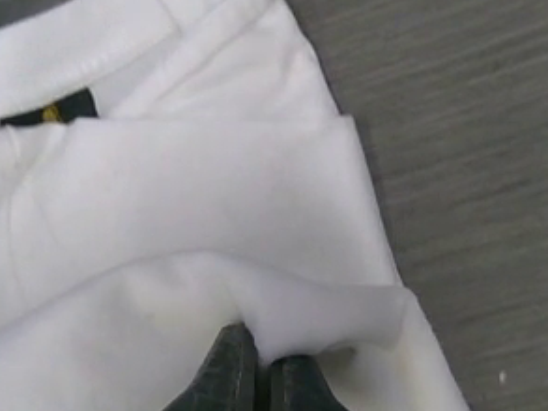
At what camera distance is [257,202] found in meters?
0.265

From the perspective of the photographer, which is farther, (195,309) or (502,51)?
(502,51)

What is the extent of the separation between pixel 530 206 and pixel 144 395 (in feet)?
0.515

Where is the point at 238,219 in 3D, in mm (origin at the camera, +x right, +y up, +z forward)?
(-13, -5, 267)

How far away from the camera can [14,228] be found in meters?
0.284

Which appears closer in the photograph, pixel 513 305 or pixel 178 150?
pixel 513 305

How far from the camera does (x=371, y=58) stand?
271 mm

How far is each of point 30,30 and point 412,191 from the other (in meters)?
0.158

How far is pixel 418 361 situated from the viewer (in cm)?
17.4

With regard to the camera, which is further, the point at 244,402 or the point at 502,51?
the point at 502,51

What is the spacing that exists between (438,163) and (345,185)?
1.36 inches

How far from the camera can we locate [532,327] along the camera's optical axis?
0.246 metres

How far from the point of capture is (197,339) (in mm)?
146

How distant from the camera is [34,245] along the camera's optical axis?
283mm

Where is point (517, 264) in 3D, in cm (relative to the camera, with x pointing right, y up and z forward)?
(8.3, -2.0, 24.9)

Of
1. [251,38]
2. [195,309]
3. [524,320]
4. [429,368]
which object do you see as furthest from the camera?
[251,38]

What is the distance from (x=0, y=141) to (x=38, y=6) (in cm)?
6.6

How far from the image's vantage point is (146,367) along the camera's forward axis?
0.151m

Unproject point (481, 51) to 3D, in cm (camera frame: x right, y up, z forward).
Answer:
(7.3, 5.4, 26.1)

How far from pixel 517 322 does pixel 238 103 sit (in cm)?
12.5

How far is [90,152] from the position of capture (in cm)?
27.9

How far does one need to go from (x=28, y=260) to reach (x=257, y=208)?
9.3 cm

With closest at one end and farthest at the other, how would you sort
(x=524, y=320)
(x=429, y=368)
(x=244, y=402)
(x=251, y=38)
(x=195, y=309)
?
(x=244, y=402), (x=195, y=309), (x=429, y=368), (x=524, y=320), (x=251, y=38)
